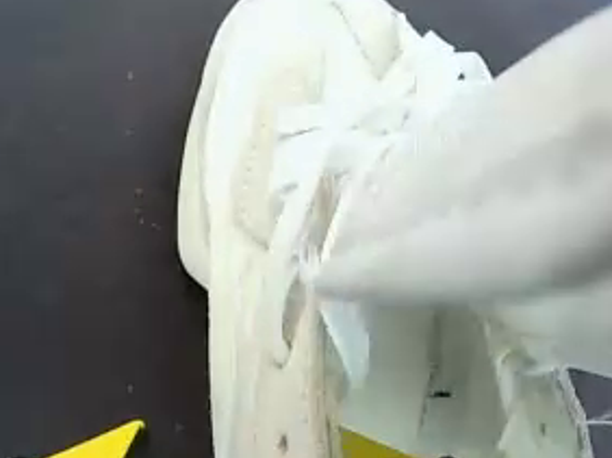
Prompt: Compute the depth of point (489, 3) in camera coordinates. Report lengths in m. Number only.
Response: 0.242

Prompt: Range to point (5, 157) (m)? Number only.
Response: 0.164

Prompt: Depth estimate for point (172, 441), please. Report lengths in m. Number only.
Response: 0.151

